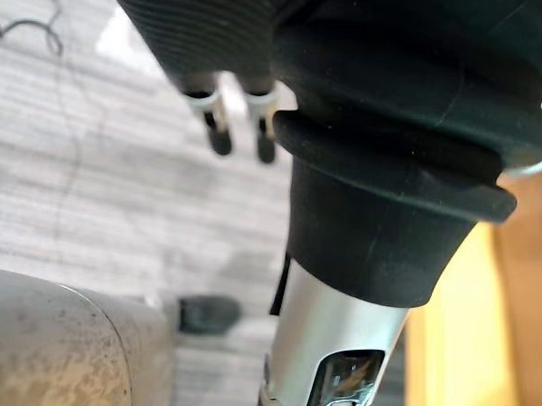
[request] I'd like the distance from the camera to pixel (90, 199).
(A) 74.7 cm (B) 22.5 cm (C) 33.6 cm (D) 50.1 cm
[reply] D
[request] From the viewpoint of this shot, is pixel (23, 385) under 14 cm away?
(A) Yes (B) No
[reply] A
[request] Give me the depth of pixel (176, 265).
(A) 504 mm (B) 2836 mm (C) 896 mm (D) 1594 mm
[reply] A
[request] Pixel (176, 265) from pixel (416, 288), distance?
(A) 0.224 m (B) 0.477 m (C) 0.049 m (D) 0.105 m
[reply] B
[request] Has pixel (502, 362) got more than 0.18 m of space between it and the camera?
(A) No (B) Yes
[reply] B
